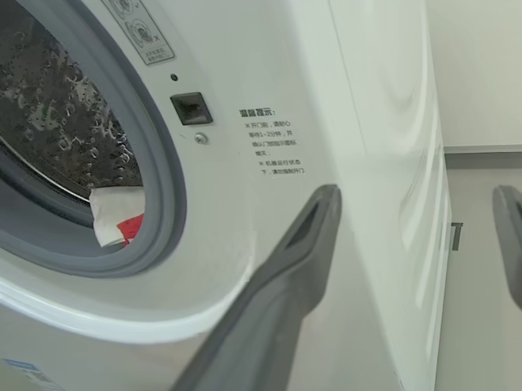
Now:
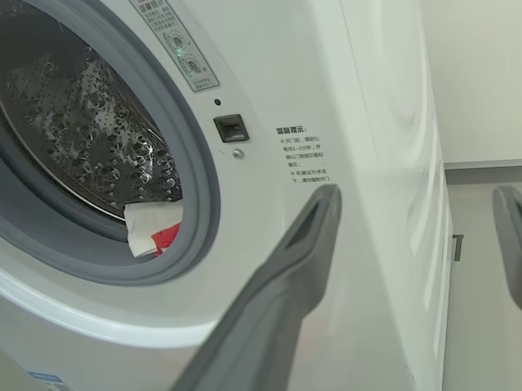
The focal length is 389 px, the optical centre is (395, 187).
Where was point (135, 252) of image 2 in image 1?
[102, 241]
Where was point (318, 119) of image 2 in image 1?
[290, 102]
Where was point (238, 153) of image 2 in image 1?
[201, 138]
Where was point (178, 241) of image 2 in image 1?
[144, 231]
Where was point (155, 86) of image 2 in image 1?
[103, 58]
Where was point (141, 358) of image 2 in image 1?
[114, 352]
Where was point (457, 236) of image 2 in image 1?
[456, 224]
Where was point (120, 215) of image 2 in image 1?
[89, 200]
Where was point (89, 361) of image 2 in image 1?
[62, 352]
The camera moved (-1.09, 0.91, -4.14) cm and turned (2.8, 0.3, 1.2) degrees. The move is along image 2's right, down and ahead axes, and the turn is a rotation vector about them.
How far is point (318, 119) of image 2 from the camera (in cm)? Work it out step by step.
Match in image 1: (290, 102)
Lens distortion: small
With the camera's turn undone = (290, 102) rotated by (-2.8, -0.3, -1.2) degrees = (287, 124)
Parallax in x = 287 - 318 = -31 px
Pixels from centre = 287 - 395 = -108 px
Depth = (focal length × move right - pixels from centre × move ahead) / parallax = (389 × (-1.09) - (-108) × (-4.14)) / (-31) = (-424.01 - 447.12) / (-31) = -871.13 / (-31) = 28.1 cm
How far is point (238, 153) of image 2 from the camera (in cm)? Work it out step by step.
Match in image 1: (201, 138)
Lens distortion: small
With the camera's turn undone = (201, 138) rotated by (-2.8, -0.3, -1.2) degrees = (199, 161)
Parallax in x = 199 - 238 = -39 px
Pixels from centre = 199 - 395 = -196 px
Depth = (focal length × move right - pixels from centre × move ahead) / parallax = (389 × (-1.09) - (-196) × (-4.14)) / (-39) = (-424.01 - 811.44) / (-39) = -1235.45 / (-39) = 31.7 cm
